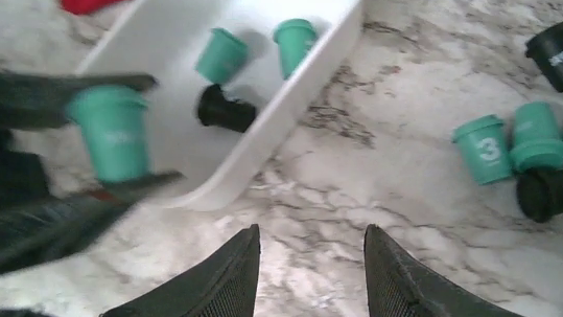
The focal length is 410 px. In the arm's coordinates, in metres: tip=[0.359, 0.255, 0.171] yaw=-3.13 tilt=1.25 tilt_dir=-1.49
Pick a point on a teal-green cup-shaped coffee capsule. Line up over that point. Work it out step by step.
Teal-green cup-shaped coffee capsule: pixel (478, 139)
Where the gripper would land: (356, 291)
Error right in the image: about 0.090 m
Error up in the image: about 0.091 m
Image right, in the arm's axes = (cos(yaw), sin(yaw)) = (cos(-3.13), sin(-3.13)) = (-1.000, -0.012)
Image up, in the arm's axes = (-sin(yaw), cos(yaw)) = (0.012, -1.000)
Move = error right * image right + error up * image up = 0.090 * (-1.000, -0.012) + 0.091 * (0.012, -1.000) = (-0.089, -0.092) m
Target = tip + move = (0.359, 0.255) + (-0.089, -0.092) = (0.270, 0.163) m
Length of the move = sqrt((-0.089)^2 + (-0.092)^2) = 0.128 m
Lined up to begin with (within 0.02 m)? 0.128 >= 0.02, so no
